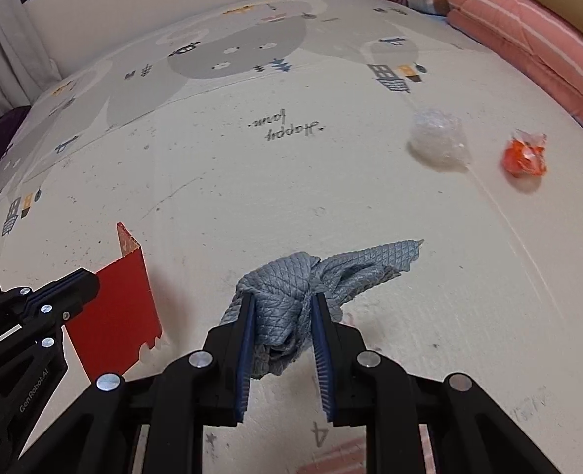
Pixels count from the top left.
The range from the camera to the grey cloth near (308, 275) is 12.9 cm.
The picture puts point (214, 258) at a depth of 33.5 cm.
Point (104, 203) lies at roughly 40.9 cm from the camera.
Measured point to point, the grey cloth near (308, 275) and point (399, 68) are 53.6 cm apart.
